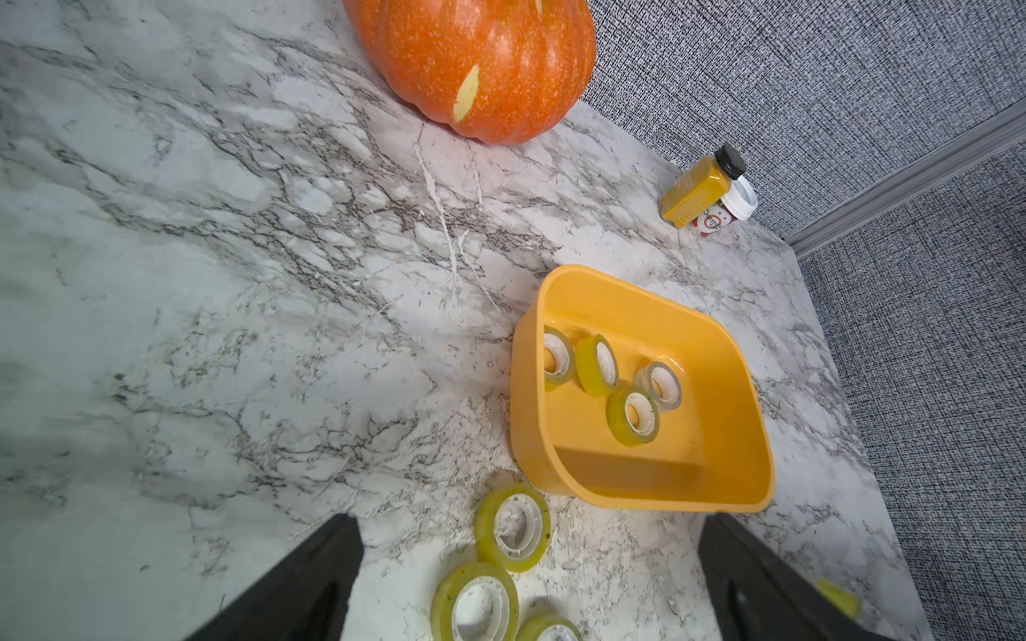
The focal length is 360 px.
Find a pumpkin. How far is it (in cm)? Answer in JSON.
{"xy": [489, 63], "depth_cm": 26.9}
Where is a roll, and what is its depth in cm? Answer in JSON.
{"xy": [514, 522], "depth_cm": 23.8}
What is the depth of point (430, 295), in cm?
27.0
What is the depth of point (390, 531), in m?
0.202
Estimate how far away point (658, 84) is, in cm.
51.6
